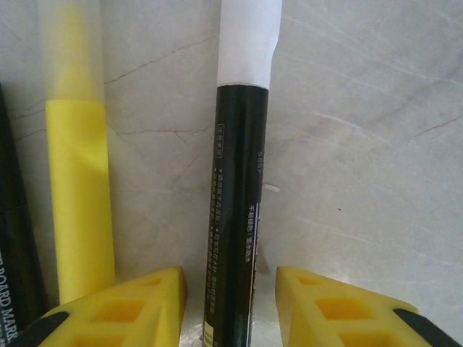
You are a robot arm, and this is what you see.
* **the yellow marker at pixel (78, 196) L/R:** Left.
